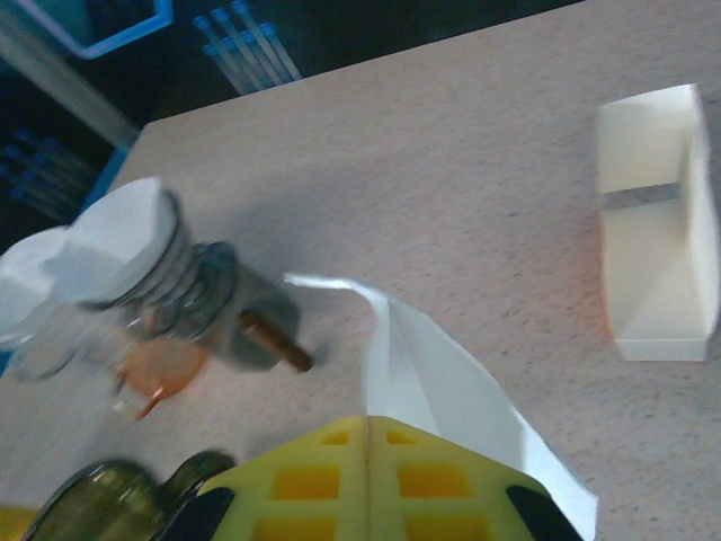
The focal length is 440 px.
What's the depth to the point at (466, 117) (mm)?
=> 477 millimetres.
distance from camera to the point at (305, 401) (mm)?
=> 394 millimetres.
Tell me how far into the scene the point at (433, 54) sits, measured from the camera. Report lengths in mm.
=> 557 millimetres.
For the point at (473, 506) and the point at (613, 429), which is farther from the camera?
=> The point at (613, 429).
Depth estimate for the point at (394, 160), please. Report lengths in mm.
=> 494 millimetres.
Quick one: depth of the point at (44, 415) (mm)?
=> 552 millimetres.
